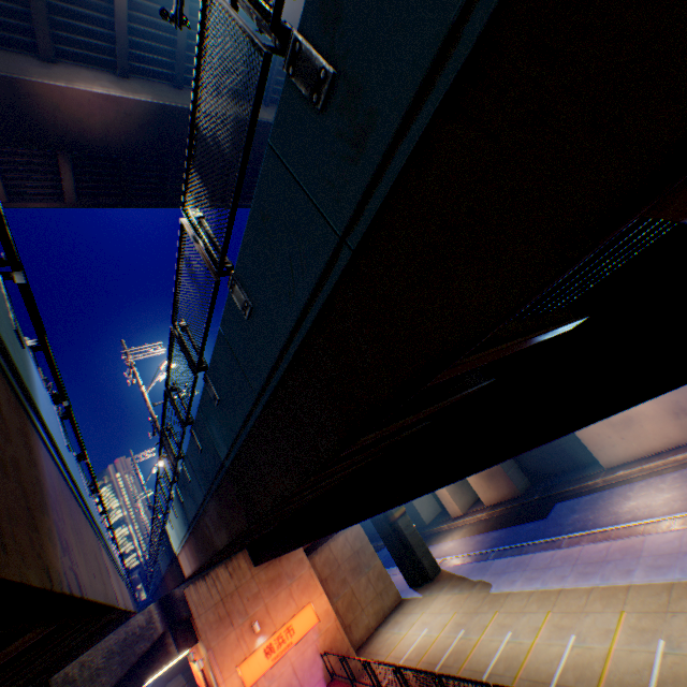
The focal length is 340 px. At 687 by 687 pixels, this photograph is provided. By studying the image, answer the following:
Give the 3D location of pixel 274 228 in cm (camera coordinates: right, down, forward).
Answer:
(-68, -114, 339)

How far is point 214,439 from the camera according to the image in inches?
269

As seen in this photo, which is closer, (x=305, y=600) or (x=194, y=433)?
(x=194, y=433)

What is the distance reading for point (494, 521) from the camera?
93.4 ft

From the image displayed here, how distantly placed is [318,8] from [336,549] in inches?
1108

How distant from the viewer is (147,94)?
39.9ft

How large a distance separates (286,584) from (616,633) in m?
15.5

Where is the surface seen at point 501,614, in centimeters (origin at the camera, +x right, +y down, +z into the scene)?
(742, 1270, 1609)

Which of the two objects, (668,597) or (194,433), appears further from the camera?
(668,597)

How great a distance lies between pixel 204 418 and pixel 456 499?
35.4 meters

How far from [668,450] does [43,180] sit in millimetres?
35396

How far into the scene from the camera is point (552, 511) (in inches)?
931

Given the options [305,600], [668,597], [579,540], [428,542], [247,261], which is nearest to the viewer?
[247,261]

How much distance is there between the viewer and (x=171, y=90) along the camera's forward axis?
42.7ft

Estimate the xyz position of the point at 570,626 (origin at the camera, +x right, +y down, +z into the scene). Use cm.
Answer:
(858, 1069, 1298)

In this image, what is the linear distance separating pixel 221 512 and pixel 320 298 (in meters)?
7.04

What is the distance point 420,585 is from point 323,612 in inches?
334

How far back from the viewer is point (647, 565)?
528 inches

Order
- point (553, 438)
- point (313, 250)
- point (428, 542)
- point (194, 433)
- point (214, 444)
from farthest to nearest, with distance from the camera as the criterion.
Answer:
point (428, 542) > point (194, 433) > point (214, 444) > point (553, 438) > point (313, 250)

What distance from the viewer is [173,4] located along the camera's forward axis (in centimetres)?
1152

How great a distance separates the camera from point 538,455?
98.0ft

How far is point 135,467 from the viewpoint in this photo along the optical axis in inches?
1072

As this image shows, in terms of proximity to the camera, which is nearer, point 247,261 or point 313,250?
point 313,250
